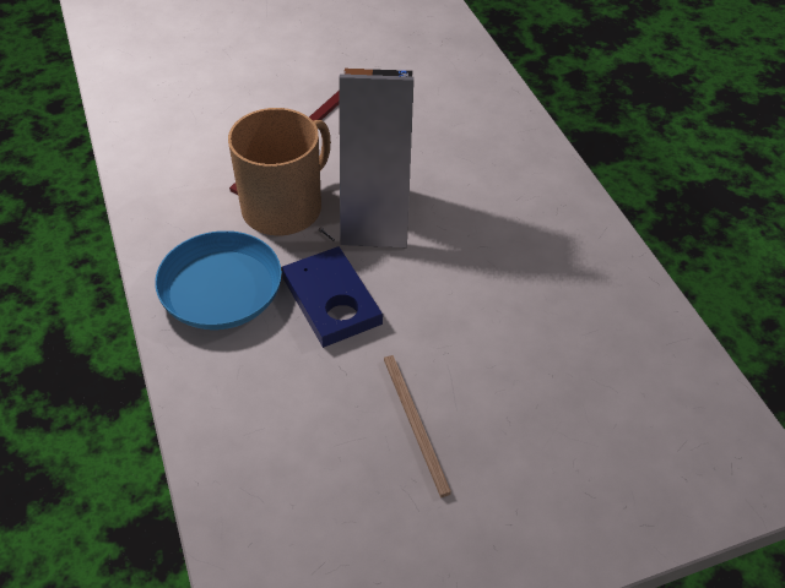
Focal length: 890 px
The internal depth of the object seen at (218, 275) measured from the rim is 2.0 centimetres.
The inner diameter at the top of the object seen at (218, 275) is 12.2 centimetres.
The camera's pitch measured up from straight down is 40 deg.
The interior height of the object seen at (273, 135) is 9.6 centimetres.
